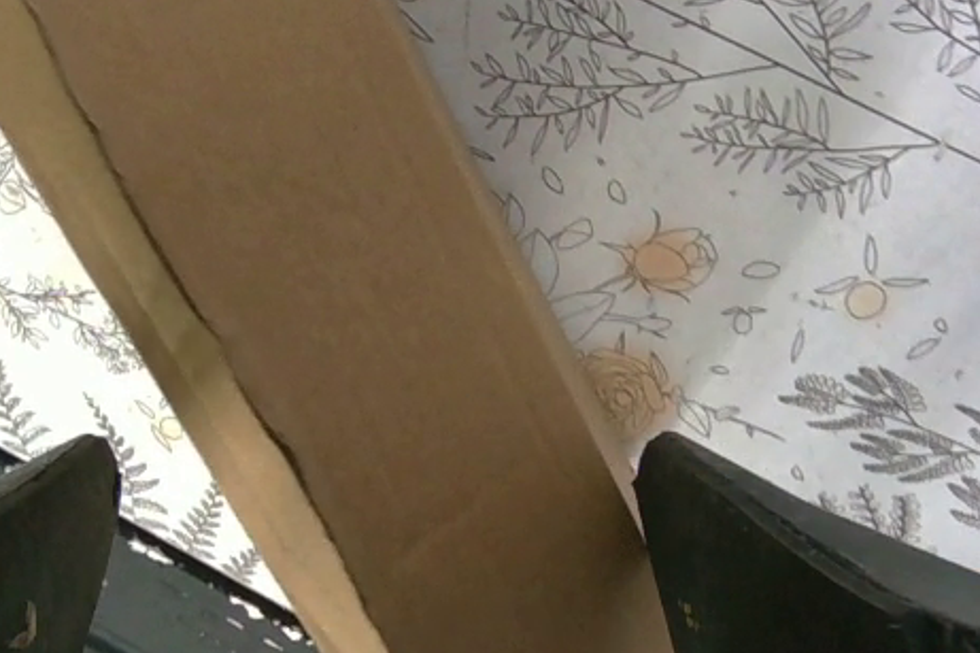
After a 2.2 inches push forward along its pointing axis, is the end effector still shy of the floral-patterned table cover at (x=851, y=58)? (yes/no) yes
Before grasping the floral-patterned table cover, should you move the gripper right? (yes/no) yes
